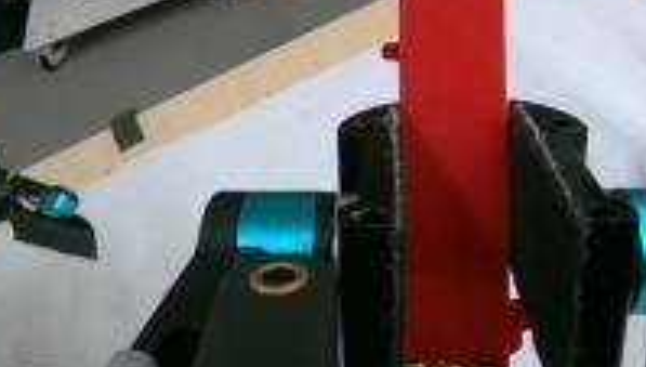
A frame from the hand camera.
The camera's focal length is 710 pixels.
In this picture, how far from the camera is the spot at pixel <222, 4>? 195.9 cm.
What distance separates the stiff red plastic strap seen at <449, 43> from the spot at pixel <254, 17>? 181.0 cm.
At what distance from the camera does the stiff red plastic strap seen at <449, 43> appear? 10.4 cm.
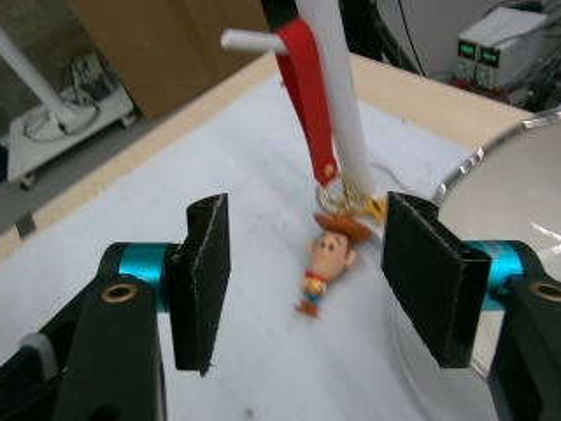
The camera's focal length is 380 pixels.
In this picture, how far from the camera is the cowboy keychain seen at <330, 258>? 25.0 cm.
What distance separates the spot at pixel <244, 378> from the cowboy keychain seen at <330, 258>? 9.3 cm.
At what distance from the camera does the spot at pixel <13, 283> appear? 36.6 cm.
